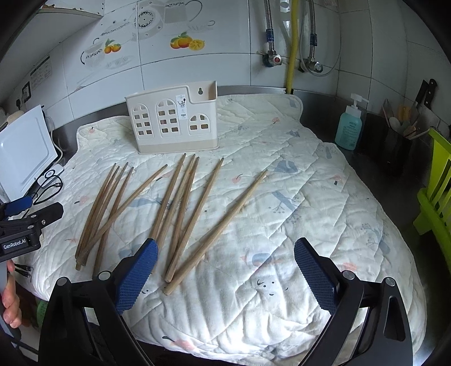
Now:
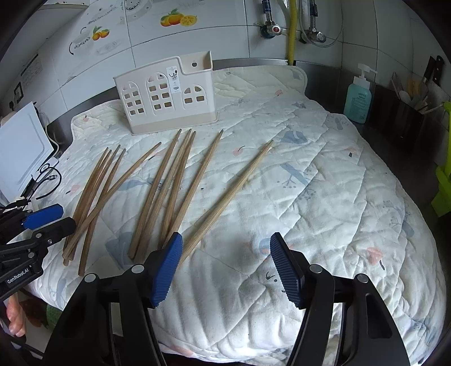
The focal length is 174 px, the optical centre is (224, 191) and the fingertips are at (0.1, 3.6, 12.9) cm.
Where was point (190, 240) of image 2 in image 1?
[196, 253]
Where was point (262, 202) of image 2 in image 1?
[255, 224]
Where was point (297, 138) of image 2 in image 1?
[288, 168]
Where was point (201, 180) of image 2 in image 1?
[205, 203]
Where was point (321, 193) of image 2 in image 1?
[305, 217]
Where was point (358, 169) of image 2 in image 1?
[341, 196]
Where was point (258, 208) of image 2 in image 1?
[252, 229]
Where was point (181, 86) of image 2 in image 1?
[188, 114]
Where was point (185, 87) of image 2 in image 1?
[191, 115]
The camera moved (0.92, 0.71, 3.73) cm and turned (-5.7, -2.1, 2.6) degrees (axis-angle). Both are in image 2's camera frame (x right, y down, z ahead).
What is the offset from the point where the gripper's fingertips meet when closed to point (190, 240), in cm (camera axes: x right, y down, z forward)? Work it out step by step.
Match in image 1: (196, 253)
Lens distortion: small
With the camera's turn undone = (196, 253) rotated by (5.7, 2.1, -2.6) degrees = (206, 235)
Shift in x = 206 − 190 = 16 px
Pixels from centre = 206 − 224 = -18 px
Depth = (focal length × move right − pixels from centre × move ahead) ÷ shift = (174 × 0.92 − (-18) × 3.73) ÷ 16 = (160.08 − (-67.14)) ÷ 16 = 227.22 ÷ 16 = 14.2 cm
Right of the camera ≈ -3.0 cm
Down from the camera ≈ 4.2 cm
From the fingertips = (right, down, depth) − fingertips = (-3.0, 4.2, 14.2) − (0.1, 3.6, 12.9) = (-3.1, 0.6, 1.3) cm
Is that point where the fingertips would close? maybe
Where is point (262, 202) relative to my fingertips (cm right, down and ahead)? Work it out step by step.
Match in image 1: (255, 224)
Lens distortion: small
With the camera's turn undone = (255, 224) rotated by (5.7, 2.1, -2.6) degrees = (262, 205)
Shift in y = 205 − 202 = 3 px, too small to triangulate
Depth ≈ 17.1 cm
Right of the camera = (x − centre x) × depth ÷ focal length = (262 − 224) × 17.1 ÷ 174 = 3.7 cm
Down from the camera = (y − centre y) × depth ÷ focal length = (202 − 191) × 17.1 ÷ 174 = 1.1 cm
From the fingertips = (right, down, depth) − fingertips = (3.7, 1.1, 17.1) − (0.1, 3.6, 12.9) = (3.6, -2.5, 4.2) cm
Is that point where the fingertips would close? no
